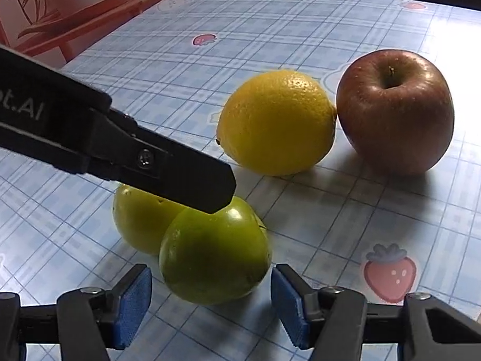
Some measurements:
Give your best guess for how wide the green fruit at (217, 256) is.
0.039 metres

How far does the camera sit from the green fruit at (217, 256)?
0.128 metres

